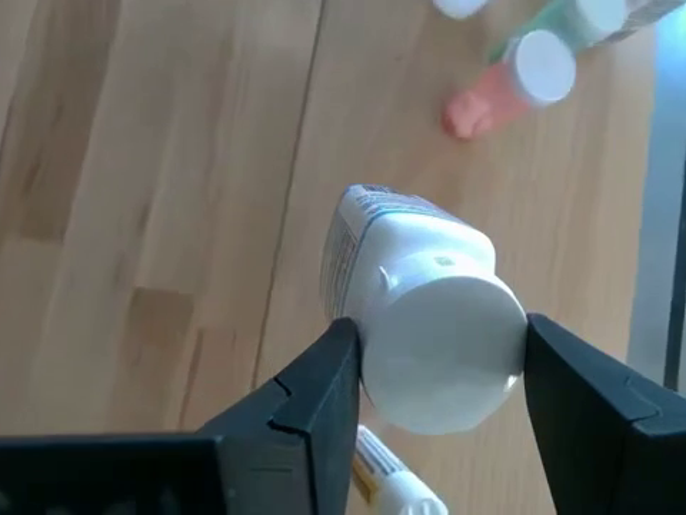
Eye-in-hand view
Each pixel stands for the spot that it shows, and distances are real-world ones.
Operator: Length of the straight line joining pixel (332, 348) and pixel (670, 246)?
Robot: about 75 inches
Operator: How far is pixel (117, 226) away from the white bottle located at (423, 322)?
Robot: about 11 inches
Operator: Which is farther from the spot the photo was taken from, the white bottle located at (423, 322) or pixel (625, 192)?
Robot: pixel (625, 192)
